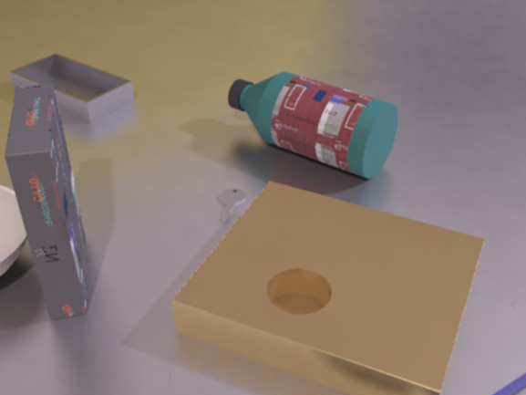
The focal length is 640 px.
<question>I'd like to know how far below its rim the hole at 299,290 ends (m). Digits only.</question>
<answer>0.02</answer>
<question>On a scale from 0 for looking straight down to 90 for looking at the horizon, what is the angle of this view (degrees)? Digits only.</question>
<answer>54</answer>
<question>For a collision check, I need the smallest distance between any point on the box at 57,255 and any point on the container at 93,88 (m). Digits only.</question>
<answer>0.18</answer>
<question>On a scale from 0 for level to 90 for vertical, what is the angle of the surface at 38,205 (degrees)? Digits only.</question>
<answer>90</answer>
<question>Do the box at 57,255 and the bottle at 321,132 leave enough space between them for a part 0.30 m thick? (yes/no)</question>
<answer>No.</answer>
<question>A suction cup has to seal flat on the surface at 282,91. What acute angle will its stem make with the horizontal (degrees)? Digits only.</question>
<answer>57</answer>
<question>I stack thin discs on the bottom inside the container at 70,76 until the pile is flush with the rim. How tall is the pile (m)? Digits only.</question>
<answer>0.02</answer>
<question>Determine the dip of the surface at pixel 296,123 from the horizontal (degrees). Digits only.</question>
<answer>72</answer>
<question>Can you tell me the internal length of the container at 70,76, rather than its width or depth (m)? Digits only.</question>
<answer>0.11</answer>
